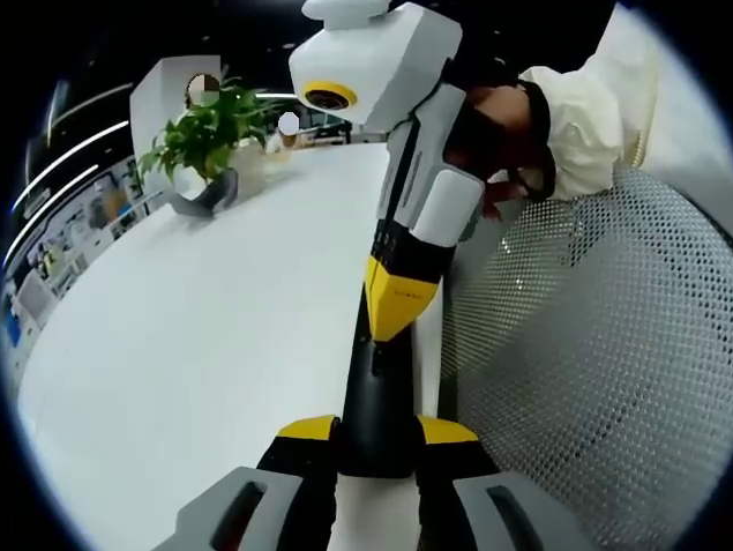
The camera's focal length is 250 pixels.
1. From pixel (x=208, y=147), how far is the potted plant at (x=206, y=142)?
~0.014 m.
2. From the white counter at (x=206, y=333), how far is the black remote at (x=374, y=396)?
~0.163 m.
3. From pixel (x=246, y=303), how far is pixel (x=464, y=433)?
~0.205 m.
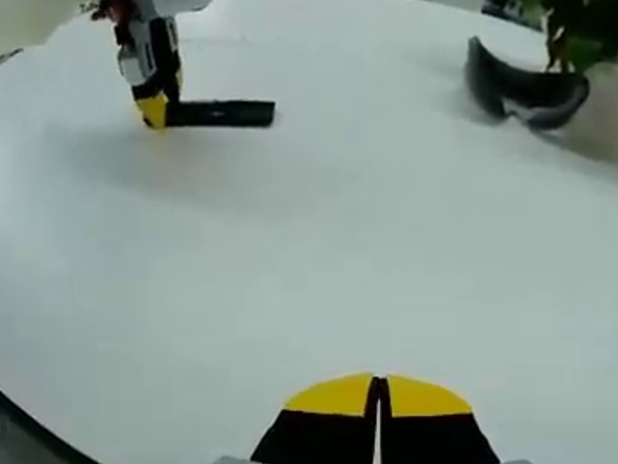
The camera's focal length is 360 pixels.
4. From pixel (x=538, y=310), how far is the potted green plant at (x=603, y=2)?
~0.358 m.
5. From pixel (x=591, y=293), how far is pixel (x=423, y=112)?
~0.276 m.
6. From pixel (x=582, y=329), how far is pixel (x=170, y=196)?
~0.347 m.
